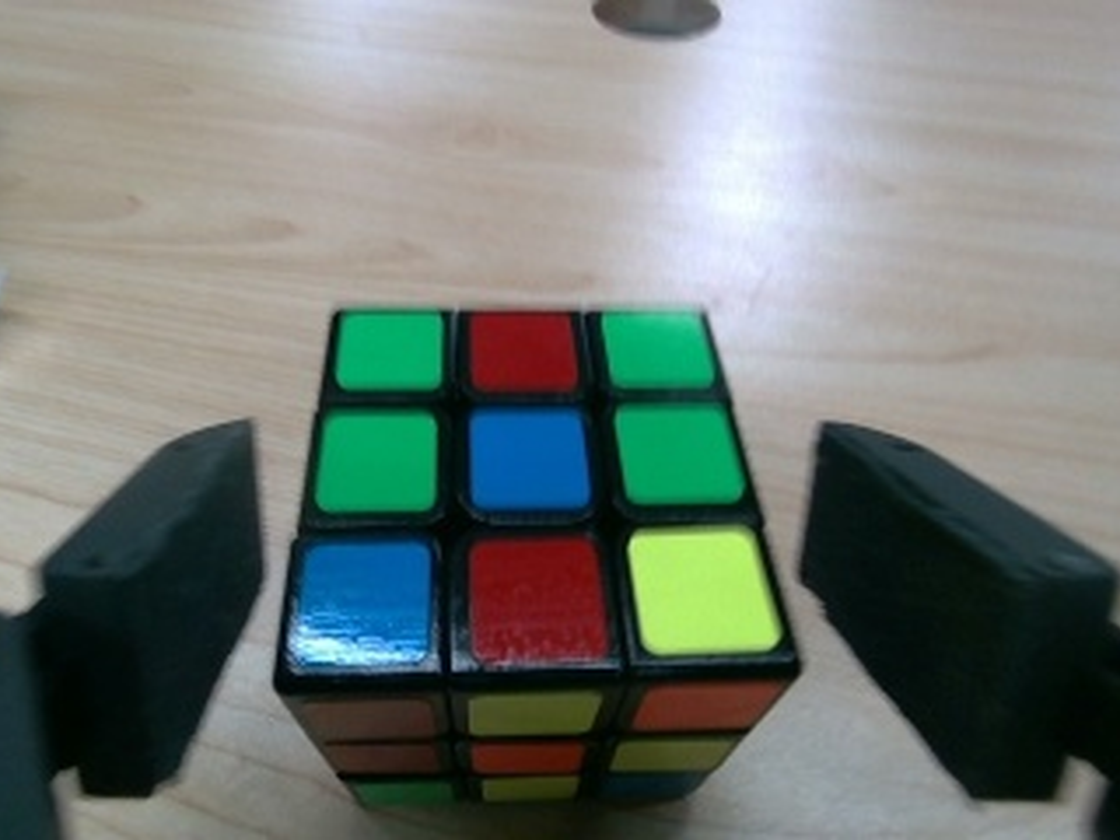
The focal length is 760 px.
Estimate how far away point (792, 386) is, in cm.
17.7
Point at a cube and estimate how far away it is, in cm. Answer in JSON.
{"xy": [537, 649], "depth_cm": 6.9}
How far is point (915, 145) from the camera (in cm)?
23.7
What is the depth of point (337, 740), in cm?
8.1
